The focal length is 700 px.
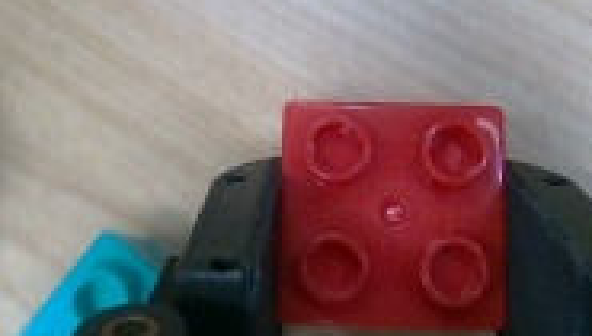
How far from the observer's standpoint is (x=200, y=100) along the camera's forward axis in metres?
0.127

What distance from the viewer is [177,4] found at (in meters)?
0.131

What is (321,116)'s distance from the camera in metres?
0.094

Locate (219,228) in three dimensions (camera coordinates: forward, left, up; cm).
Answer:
(8.2, 0.9, -0.7)

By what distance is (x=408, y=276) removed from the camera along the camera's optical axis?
9.2 cm

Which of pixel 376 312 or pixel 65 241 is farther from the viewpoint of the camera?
pixel 65 241

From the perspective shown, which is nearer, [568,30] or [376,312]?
[376,312]

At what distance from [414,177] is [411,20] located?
0.141 ft

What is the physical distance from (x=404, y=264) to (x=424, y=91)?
0.135ft

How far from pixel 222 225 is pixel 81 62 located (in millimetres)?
64

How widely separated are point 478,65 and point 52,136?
7.8 cm

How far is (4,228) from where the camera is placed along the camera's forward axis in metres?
0.128

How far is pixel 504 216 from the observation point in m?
0.091

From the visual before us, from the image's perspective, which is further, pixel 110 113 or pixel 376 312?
pixel 110 113

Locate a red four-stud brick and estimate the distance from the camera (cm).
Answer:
(388,219), 9.3 cm

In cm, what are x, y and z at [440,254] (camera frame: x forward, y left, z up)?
(9.1, -1.9, -1.1)

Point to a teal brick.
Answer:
[75, 318]

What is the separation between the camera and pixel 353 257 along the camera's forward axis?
92mm

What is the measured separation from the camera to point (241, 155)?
125 mm
